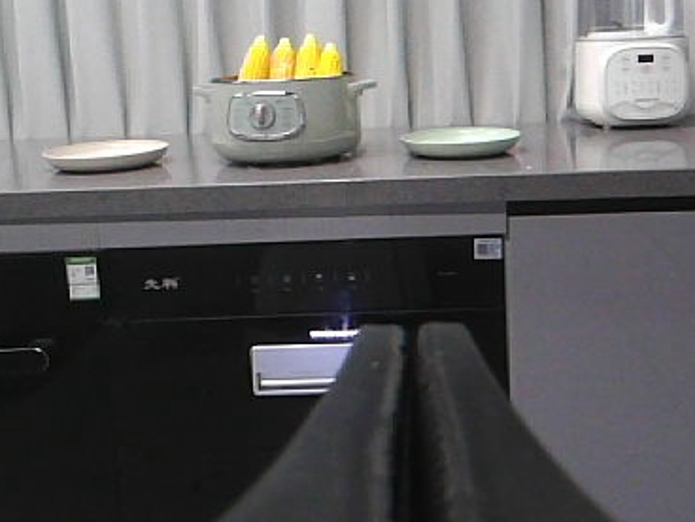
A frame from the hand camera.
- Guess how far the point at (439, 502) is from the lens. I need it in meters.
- about 0.093 m
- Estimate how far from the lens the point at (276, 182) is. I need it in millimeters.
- about 1336 mm
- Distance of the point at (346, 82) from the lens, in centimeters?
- about 146.6 cm
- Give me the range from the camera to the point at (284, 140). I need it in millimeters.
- about 1424 mm
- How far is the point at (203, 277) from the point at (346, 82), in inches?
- about 14.7 in
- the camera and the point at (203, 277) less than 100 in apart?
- yes
